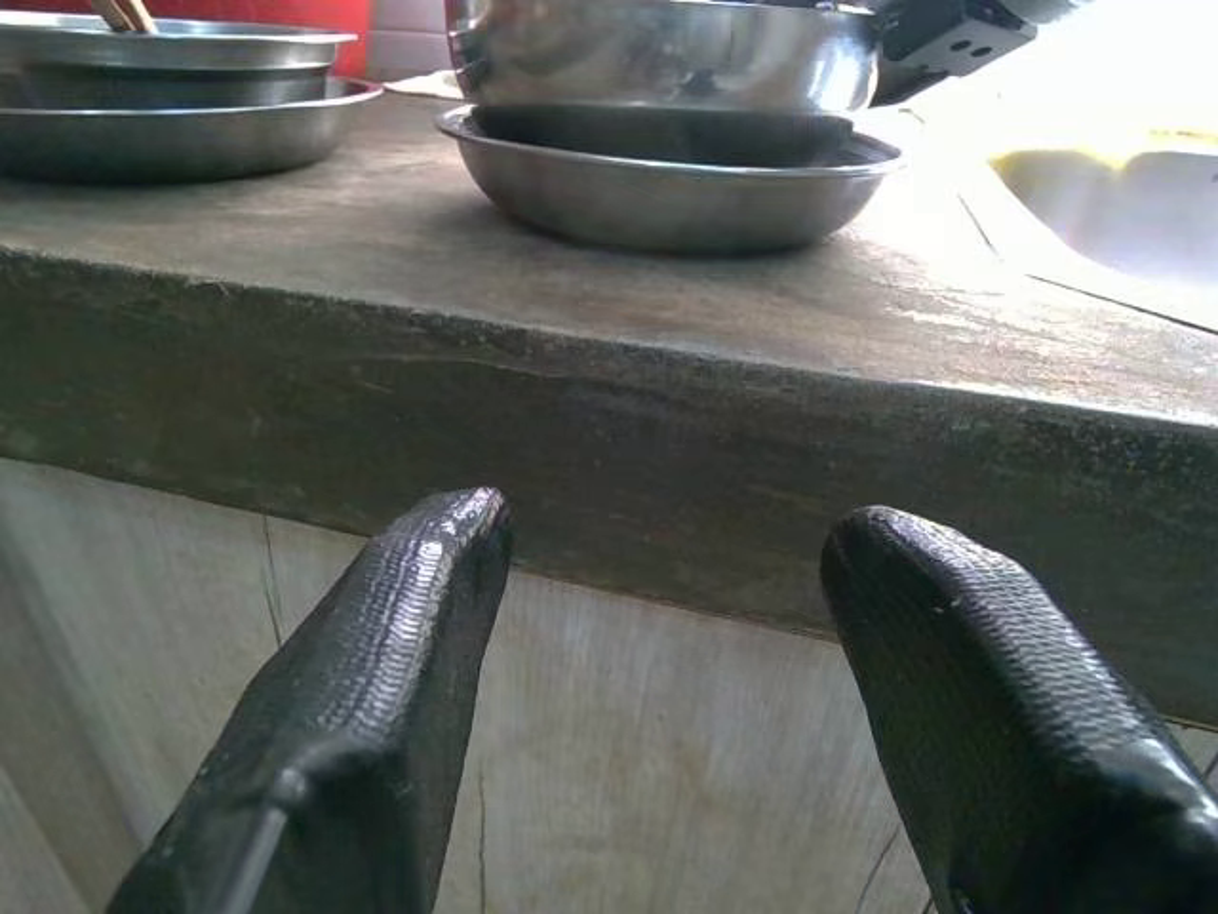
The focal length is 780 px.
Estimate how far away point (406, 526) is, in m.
0.08
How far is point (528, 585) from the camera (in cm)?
26.0
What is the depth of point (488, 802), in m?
0.34
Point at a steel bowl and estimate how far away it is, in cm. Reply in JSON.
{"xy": [644, 204], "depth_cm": 22.3}
